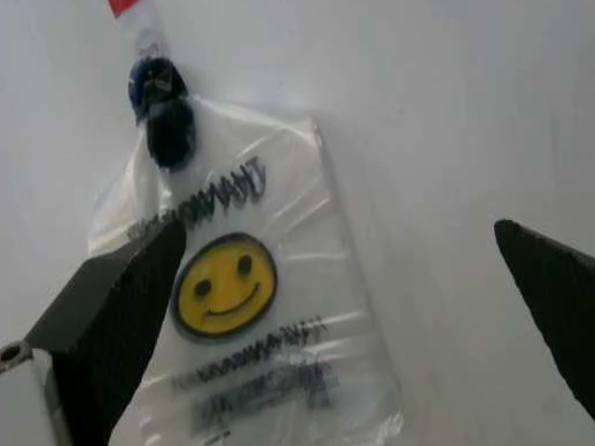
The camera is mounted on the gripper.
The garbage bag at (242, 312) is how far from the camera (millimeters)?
About 450 mm
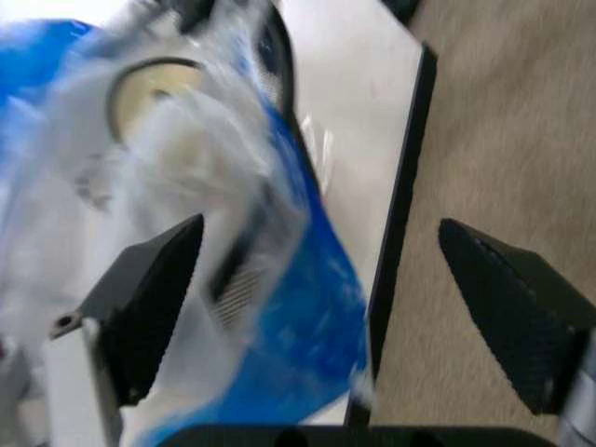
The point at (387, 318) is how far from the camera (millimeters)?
About 593 mm
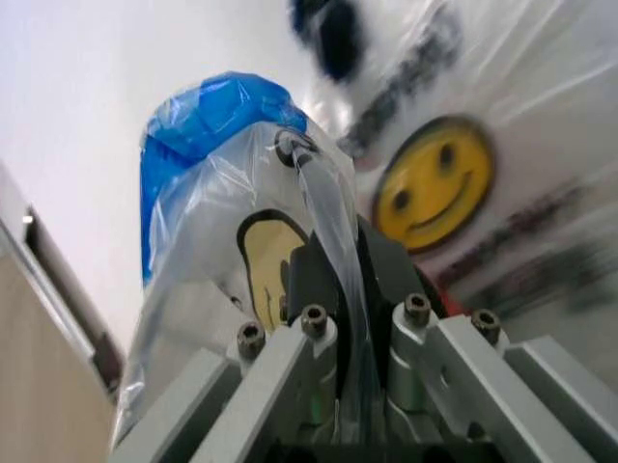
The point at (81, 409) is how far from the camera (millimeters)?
About 1597 mm
